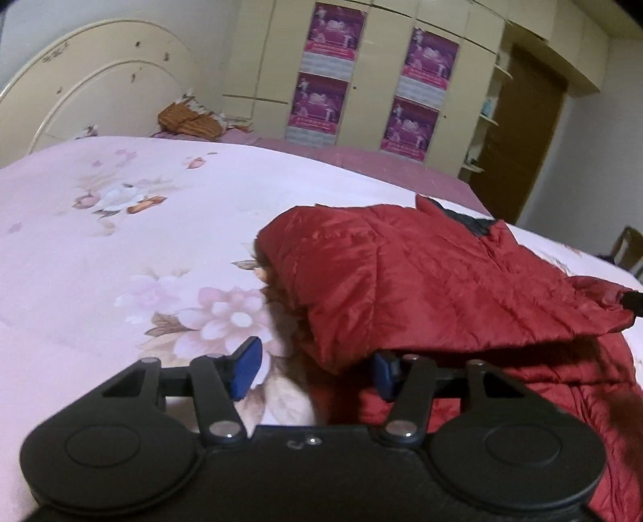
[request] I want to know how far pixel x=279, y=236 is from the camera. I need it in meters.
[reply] ~0.234 m
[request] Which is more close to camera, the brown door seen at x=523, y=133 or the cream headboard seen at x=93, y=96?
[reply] the cream headboard
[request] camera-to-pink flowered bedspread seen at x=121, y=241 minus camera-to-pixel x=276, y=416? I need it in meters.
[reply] ~0.077 m
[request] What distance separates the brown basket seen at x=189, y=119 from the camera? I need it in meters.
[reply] ~1.398 m
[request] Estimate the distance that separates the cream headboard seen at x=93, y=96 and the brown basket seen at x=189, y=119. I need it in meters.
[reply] ~0.700 m
